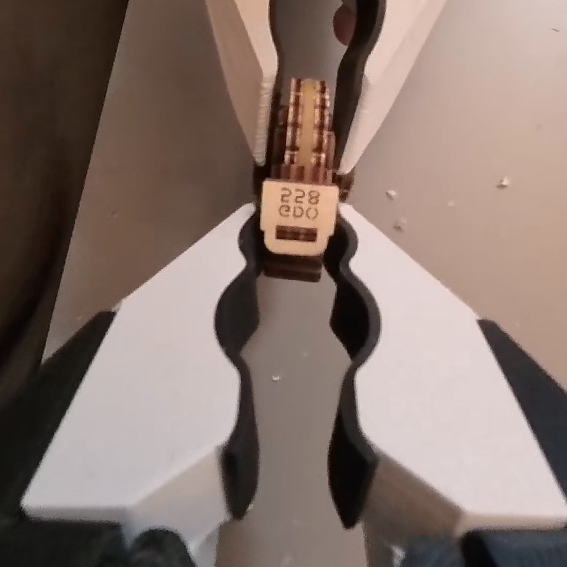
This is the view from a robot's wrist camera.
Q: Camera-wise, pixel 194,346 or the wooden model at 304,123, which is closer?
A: The nearer one is pixel 194,346.
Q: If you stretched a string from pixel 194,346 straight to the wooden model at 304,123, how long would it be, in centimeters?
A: About 6.1 cm.
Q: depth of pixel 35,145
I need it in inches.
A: About 8.9 in from the camera.
